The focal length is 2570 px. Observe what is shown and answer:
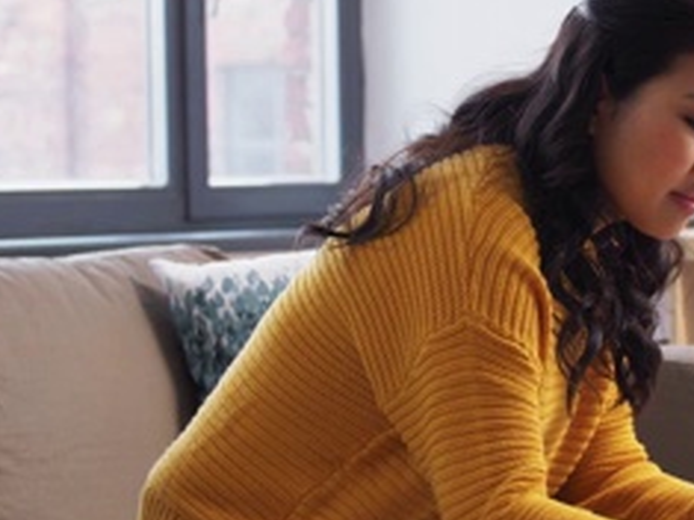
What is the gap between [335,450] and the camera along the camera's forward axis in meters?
2.24

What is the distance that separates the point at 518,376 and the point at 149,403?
43.5 inches

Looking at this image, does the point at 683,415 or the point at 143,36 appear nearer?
the point at 683,415

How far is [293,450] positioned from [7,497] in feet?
2.38

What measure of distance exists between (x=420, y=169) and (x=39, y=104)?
2590mm

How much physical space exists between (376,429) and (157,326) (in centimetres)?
102

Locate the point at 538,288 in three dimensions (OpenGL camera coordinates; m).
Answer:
(0.16, -0.02, -2.13)

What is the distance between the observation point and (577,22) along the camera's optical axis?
226cm

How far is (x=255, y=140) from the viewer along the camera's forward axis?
5.16m

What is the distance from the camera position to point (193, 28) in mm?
4832

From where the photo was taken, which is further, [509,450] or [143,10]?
[143,10]

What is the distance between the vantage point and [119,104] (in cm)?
484

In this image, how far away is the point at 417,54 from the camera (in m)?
5.21

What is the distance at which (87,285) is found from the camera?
3.16m

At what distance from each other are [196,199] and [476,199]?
2687 mm

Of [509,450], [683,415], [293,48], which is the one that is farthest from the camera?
[293,48]

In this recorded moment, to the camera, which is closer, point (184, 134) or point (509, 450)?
point (509, 450)

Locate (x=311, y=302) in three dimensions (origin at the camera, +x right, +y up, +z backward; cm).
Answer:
(-3, -4, -223)

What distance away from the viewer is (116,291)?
320 centimetres

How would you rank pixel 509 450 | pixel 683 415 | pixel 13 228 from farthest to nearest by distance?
pixel 13 228
pixel 683 415
pixel 509 450

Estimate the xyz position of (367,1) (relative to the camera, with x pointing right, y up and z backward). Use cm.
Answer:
(4, 53, -528)

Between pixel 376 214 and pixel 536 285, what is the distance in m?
0.16

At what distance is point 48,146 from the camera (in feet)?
15.5
